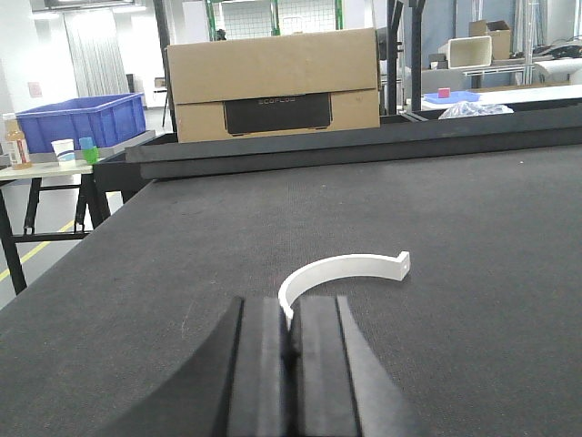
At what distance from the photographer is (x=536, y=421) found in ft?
0.95

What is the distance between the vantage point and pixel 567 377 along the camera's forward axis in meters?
0.32

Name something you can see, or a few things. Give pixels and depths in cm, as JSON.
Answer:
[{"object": "blue bin", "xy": [76, 117], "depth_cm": 161.3}, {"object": "black panel", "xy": [275, 114], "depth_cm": 102.8}, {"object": "cardboard box", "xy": [273, 63], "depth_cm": 99.9}]

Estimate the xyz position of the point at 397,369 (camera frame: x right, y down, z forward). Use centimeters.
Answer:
(9.0, 13.2, 35.1)

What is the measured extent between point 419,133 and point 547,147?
0.27m

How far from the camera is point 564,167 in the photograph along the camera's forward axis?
2.718 ft

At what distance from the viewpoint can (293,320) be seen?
3.90 inches

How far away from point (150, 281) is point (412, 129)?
2.249ft

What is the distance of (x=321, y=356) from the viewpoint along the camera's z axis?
87 millimetres

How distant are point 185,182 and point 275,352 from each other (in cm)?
96.3

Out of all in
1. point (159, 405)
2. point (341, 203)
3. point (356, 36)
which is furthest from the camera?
point (356, 36)

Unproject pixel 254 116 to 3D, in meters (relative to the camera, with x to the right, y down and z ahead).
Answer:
(-0.061, -0.187, 1.030)

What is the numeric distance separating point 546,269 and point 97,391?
44.9 centimetres

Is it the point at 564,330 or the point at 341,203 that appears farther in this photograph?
the point at 341,203

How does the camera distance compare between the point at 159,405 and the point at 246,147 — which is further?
the point at 246,147

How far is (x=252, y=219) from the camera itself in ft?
2.38

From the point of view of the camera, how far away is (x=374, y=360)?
0.09m

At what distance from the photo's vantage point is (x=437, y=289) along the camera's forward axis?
1.512 ft
